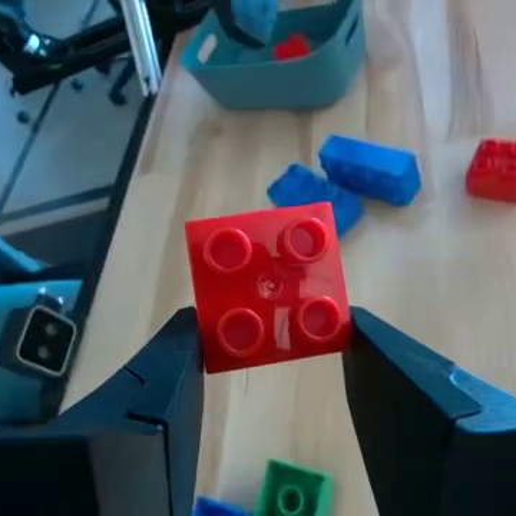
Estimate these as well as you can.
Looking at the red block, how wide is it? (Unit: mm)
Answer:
30 millimeters
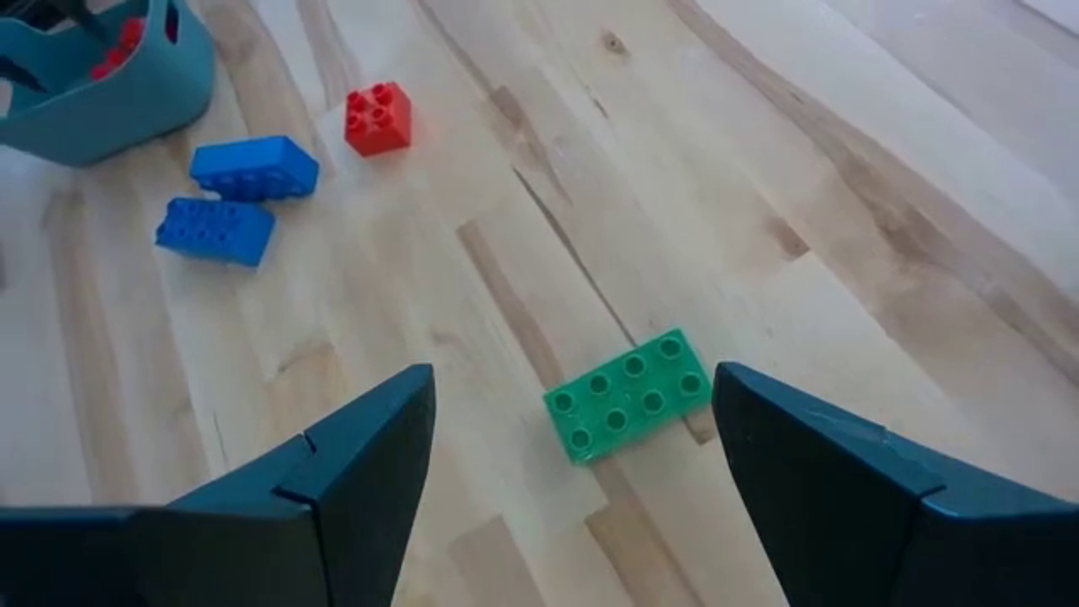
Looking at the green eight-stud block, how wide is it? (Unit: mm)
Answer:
32 millimeters
